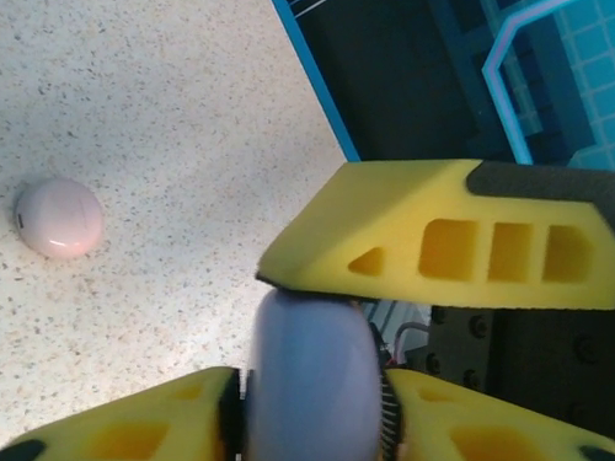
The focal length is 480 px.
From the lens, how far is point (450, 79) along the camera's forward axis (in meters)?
0.64

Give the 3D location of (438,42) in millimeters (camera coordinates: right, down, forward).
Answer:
(172, -248, 623)

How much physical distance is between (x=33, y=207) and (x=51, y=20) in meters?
0.15

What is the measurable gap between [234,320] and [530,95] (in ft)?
1.56

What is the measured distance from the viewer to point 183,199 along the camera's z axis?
0.39m

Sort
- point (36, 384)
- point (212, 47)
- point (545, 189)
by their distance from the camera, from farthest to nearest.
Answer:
point (212, 47) → point (36, 384) → point (545, 189)

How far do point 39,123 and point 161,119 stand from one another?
4.19 inches

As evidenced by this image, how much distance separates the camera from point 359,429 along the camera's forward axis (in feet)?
0.22

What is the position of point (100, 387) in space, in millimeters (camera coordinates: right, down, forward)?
(-124, 94, 286)

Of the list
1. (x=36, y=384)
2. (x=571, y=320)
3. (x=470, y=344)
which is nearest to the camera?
(x=571, y=320)

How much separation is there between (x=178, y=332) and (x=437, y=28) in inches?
19.86

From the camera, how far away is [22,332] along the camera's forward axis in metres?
0.26

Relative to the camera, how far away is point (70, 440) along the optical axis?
63 millimetres

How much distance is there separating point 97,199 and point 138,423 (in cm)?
28.1

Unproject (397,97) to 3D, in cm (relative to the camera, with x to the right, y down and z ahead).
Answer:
(12.8, -18.8, 67.3)

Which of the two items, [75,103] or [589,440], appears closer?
[589,440]

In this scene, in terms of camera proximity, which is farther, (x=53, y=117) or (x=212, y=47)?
(x=212, y=47)

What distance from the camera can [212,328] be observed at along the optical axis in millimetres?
374

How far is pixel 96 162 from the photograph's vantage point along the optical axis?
12.85 inches

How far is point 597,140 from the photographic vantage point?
1.974 ft

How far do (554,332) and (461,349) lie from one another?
2.9 centimetres

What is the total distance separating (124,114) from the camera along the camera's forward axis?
35.9 cm
